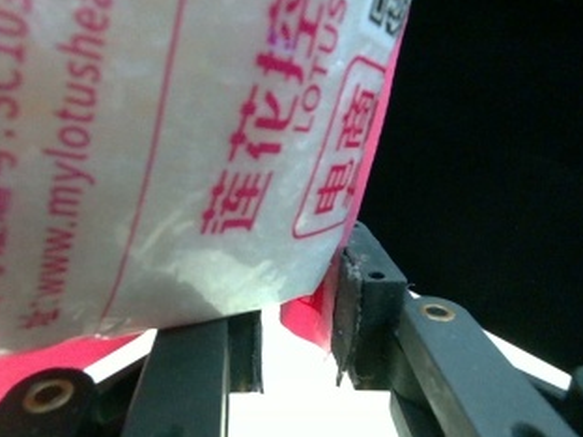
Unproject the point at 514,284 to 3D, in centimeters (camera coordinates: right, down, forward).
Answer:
(14.6, 4.4, 27.8)

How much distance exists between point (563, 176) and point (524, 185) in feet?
0.066

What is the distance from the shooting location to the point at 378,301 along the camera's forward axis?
7.6 centimetres

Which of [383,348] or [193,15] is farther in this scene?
[383,348]

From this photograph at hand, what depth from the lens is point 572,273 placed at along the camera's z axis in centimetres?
26.2

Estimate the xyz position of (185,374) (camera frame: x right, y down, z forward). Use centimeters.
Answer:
(-1.5, 2.3, 5.7)

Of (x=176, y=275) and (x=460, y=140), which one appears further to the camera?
(x=460, y=140)

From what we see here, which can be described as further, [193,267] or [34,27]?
[193,267]

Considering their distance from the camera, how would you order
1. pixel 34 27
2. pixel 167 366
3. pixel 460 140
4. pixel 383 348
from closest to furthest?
pixel 34 27, pixel 167 366, pixel 383 348, pixel 460 140

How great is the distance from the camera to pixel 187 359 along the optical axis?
2.38 inches

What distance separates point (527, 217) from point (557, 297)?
54 mm

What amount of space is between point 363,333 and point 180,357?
3.5cm

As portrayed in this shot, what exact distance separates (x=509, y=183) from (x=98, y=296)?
270 mm

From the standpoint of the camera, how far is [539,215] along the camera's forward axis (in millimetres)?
264

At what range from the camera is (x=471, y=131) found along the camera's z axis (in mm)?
271

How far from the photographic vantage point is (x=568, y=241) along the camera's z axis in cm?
26.0

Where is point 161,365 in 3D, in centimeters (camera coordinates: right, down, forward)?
(-2.0, 2.2, 5.9)

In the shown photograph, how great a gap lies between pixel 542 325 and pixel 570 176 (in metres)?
0.098

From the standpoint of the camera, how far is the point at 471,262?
0.287 m

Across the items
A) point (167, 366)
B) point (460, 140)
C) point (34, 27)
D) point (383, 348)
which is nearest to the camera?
point (34, 27)

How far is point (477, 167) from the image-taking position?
0.273 m

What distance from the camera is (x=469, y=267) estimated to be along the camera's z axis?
0.945 ft
